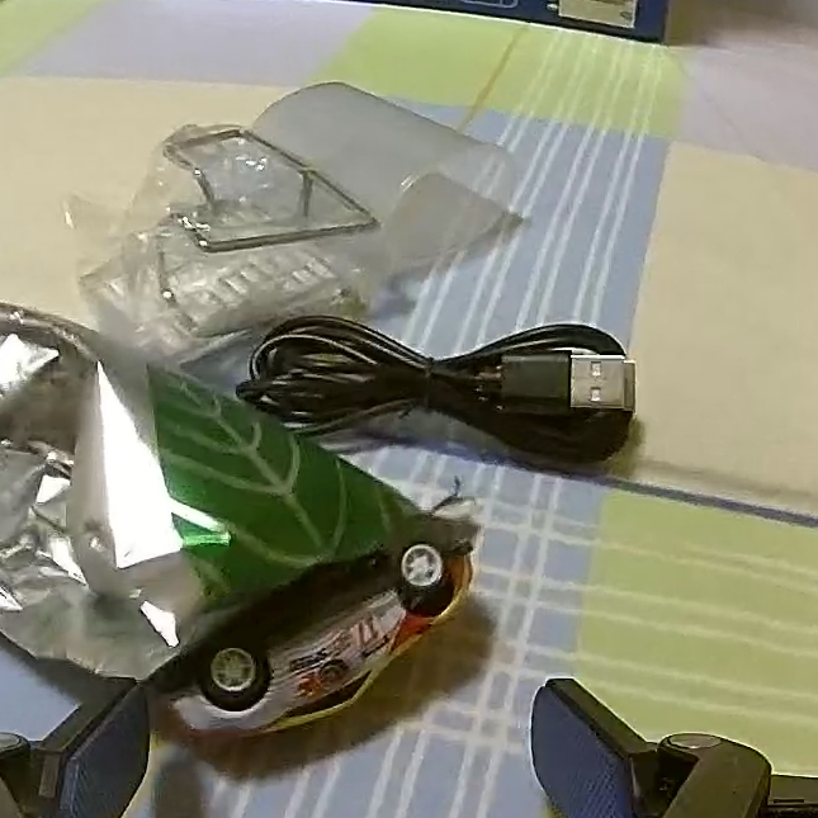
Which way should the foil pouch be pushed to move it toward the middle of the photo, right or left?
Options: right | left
right
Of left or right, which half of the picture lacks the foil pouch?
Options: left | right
right
